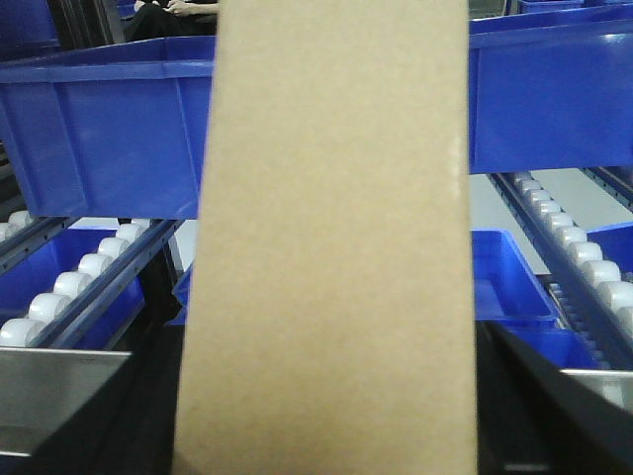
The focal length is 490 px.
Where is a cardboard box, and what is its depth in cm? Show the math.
Position in the image: (330, 227)
Edges: (198, 237), (470, 237)
Size in pixels = 470 - 198 = 272 px
Actual size ≈ 4.4 cm
Depth = focal length · actual size / size in pixels = 490 · 4.4 / 272 = 7.9 cm
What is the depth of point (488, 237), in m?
1.39
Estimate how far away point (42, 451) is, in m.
0.07
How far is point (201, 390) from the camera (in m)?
0.08
